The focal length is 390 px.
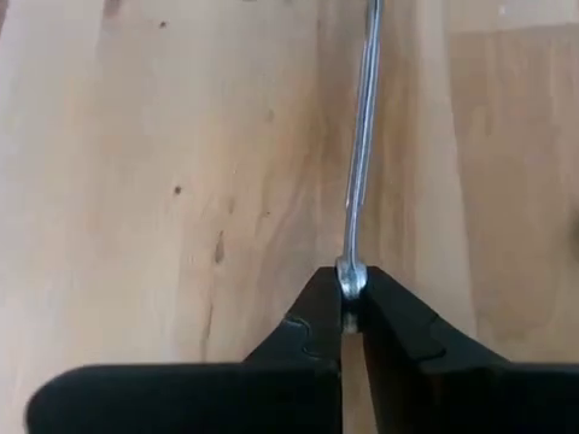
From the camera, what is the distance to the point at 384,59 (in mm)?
129

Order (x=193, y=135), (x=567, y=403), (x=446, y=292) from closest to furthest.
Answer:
(x=567, y=403) → (x=446, y=292) → (x=193, y=135)

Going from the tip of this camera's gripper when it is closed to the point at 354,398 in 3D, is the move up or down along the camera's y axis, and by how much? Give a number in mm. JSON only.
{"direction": "down", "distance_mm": 28}

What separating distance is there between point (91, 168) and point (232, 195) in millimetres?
54

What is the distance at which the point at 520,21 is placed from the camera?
122mm

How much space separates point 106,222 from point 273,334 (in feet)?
0.29

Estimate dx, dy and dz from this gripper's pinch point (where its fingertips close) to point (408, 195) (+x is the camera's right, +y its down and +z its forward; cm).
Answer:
(1.7, -2.6, 0.6)

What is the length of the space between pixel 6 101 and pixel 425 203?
0.16 m

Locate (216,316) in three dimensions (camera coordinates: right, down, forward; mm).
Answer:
(-21, 29, 116)

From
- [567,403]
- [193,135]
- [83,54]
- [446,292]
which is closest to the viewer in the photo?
[567,403]

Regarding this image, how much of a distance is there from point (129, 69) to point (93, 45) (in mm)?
21

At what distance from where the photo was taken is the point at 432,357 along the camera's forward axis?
59 mm

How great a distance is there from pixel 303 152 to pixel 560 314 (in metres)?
0.09

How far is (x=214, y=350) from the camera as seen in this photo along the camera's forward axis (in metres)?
0.11

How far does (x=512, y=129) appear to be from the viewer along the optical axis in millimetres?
113

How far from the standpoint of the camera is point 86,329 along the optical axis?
12.3cm

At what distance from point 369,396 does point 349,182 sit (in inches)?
2.37

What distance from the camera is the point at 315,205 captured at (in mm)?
119

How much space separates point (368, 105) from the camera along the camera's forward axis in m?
0.12

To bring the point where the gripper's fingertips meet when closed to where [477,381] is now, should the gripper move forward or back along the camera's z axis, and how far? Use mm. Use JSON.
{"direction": "back", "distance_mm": 68}

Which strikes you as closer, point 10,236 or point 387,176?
point 387,176

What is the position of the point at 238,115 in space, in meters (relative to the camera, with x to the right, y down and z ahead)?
(-0.017, -0.034, 0.134)

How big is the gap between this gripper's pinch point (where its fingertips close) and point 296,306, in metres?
0.03

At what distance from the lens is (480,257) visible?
0.343 ft

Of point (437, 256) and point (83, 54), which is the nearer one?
point (437, 256)

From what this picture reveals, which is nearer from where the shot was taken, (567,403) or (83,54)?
(567,403)

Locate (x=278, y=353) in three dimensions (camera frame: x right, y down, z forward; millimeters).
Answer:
(-2, 22, 62)
